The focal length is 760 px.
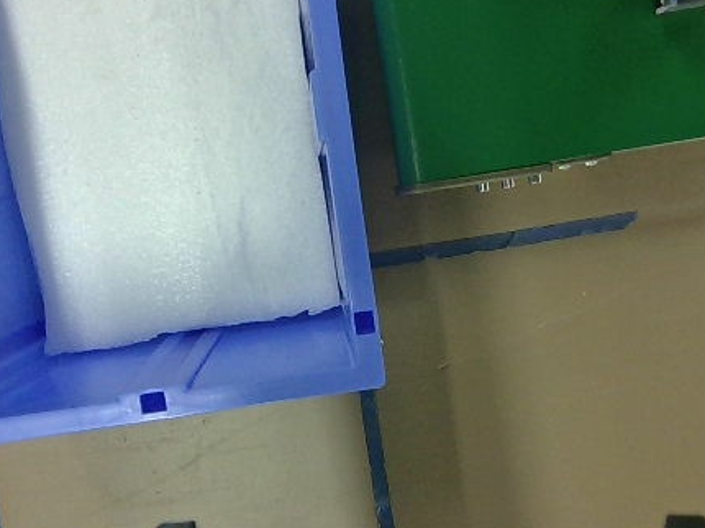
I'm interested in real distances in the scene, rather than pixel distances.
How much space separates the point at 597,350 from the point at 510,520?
124 millimetres

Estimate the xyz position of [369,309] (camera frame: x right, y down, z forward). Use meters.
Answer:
(0.007, 0.020, 0.329)

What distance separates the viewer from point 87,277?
423 mm

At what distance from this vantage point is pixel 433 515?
1.596 ft

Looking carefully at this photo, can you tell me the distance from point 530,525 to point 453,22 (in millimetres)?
318

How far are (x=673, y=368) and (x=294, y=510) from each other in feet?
0.85

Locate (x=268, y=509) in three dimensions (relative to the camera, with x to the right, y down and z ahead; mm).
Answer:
(-53, 155, 480)

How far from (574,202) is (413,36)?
0.517ft

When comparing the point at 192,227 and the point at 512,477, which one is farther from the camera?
the point at 512,477

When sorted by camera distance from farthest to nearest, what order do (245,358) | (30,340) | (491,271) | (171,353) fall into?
1. (491,271)
2. (30,340)
3. (171,353)
4. (245,358)

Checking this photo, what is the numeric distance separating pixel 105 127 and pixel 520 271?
259 mm

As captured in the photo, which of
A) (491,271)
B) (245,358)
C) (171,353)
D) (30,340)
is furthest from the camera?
(491,271)

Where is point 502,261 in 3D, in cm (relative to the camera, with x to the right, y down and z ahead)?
(9.4, -0.2, 47.3)

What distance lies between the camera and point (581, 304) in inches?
18.83

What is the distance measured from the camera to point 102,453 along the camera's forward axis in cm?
47.1

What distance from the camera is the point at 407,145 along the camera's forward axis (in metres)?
0.39

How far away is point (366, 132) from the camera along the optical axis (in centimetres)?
45.8

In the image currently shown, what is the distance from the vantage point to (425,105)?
1.271 ft

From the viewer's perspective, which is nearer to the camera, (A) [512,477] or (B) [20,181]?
(B) [20,181]

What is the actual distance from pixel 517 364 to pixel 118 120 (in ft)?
0.92

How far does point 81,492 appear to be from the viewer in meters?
0.47

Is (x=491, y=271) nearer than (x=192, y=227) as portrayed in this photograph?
No

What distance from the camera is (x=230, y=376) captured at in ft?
1.12
